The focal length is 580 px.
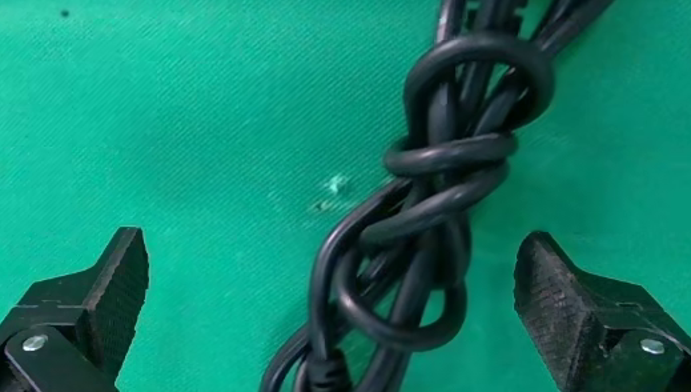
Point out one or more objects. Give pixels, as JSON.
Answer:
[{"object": "power cord", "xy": [437, 211]}]

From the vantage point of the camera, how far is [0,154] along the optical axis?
0.669 feet

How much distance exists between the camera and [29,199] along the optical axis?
0.20m

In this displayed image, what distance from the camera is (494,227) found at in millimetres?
189

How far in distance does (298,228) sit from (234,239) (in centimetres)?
2.3

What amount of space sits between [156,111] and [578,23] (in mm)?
133

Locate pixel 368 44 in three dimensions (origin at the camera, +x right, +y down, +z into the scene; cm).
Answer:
(0.7, -4.8, 18.8)

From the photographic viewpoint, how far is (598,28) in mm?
182

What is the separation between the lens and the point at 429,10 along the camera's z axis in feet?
0.61

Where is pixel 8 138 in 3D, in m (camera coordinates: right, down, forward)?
(-0.124, -0.021, 0.203)

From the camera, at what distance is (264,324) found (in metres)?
0.20

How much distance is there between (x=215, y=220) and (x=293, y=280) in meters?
0.03

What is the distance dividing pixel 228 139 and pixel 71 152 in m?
0.06

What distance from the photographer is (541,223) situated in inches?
7.40

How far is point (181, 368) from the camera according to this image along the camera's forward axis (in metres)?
0.20
